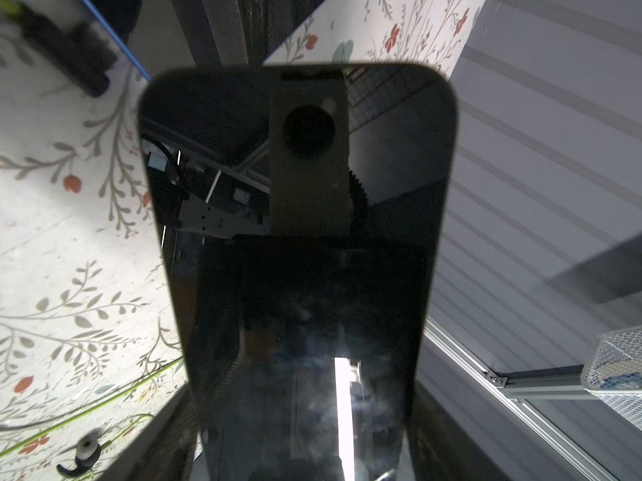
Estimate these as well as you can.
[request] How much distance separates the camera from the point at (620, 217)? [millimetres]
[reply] 354 mm.
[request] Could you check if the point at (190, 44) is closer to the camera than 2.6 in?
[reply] No.
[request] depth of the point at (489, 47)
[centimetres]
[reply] 34 cm.
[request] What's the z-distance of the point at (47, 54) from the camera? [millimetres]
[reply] 61 mm.
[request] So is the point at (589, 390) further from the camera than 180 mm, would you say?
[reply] Yes.
